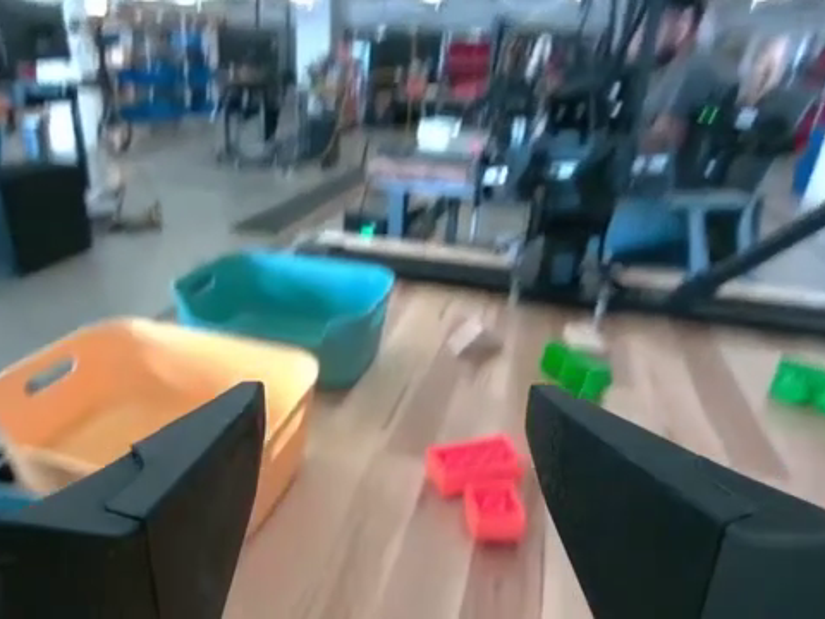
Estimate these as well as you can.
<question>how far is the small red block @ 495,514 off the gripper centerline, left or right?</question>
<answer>right by 8.0 cm</answer>
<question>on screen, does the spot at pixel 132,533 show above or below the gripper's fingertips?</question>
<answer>below</answer>
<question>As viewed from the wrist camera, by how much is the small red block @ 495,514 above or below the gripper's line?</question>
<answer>down by 19.1 cm</answer>
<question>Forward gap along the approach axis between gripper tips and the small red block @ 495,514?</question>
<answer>~20.0 cm</answer>
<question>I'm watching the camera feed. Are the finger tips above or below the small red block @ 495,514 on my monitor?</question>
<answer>above</answer>
